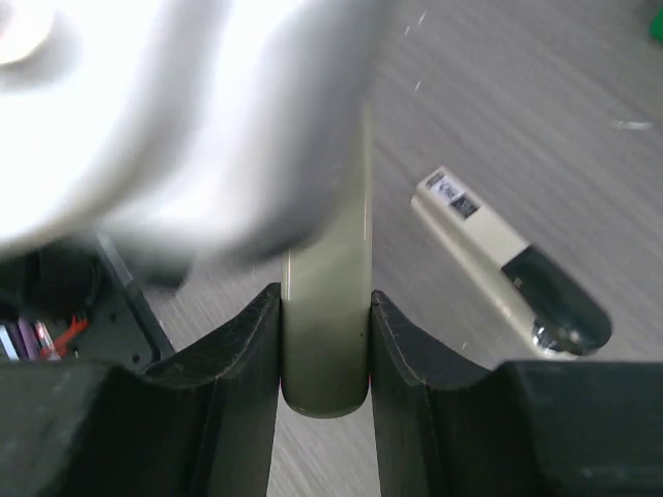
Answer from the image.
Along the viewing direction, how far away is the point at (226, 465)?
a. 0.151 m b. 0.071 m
b
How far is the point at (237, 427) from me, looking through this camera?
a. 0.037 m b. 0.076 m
b
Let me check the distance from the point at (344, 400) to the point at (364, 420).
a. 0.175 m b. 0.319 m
a
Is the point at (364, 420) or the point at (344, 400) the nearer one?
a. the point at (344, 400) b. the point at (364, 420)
a
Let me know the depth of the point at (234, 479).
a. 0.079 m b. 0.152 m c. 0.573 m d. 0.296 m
a
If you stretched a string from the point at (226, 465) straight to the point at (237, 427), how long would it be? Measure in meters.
0.007 m.
